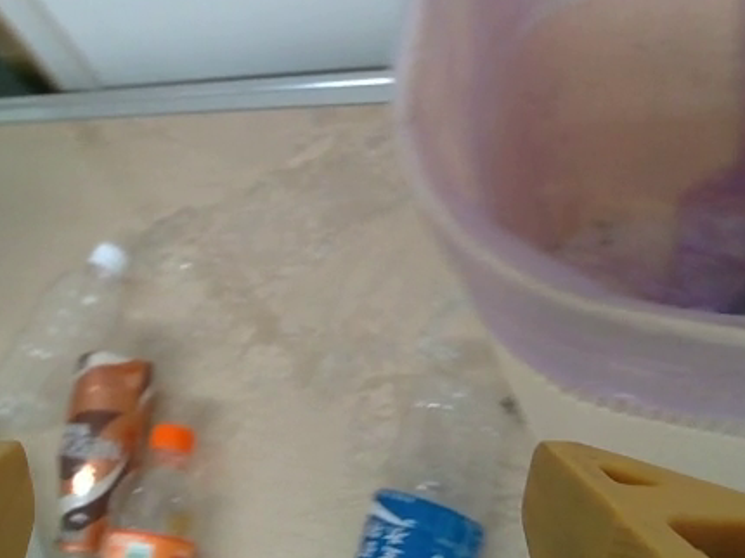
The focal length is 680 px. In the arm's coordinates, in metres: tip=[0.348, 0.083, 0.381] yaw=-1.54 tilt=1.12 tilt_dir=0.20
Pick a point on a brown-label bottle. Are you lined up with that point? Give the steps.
Brown-label bottle: pixel (113, 387)
Going straight down, the gripper lands: below the image
Offset right in the image ≈ -0.231 m
Offset up in the image ≈ 0.163 m
Image right, in the arm's axes = (cos(yaw), sin(yaw)) = (cos(-1.54), sin(-1.54)) = (0.031, -1.000)
Image up, in the arm's axes = (-sin(yaw), cos(yaw)) = (1.000, 0.031)
Move = offset right · image right + offset up · image up = -0.231 · (0.031, -1.000) + 0.163 · (1.000, 0.031) = (0.156, 0.236) m
New position = tip + move = (0.348, 0.083) + (0.156, 0.236) = (0.504, 0.319) m
Distance to move = √(0.156² + 0.236²) = 0.283 m
Lined up (within 0.02 m)? 0.283 ≥ 0.02, so no
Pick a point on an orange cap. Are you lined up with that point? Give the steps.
Orange cap: pixel (170, 437)
Going straight down, the gripper lands: below the image
Offset right in the image ≈ -0.190 m
Offset up in the image ≈ 0.129 m
Image right, in the arm's axes = (cos(yaw), sin(yaw)) = (cos(-1.54), sin(-1.54)) = (0.031, -1.000)
Image up, in the arm's axes = (-sin(yaw), cos(yaw)) = (1.000, 0.031)
Move = offset right · image right + offset up · image up = -0.190 · (0.031, -1.000) + 0.129 · (1.000, 0.031) = (0.123, 0.194) m
New position = tip + move = (0.348, 0.083) + (0.123, 0.194) = (0.471, 0.277) m
Distance to move = √(0.123² + 0.194²) = 0.230 m
Lined up (within 0.02 m)? 0.230 ≥ 0.02, so no
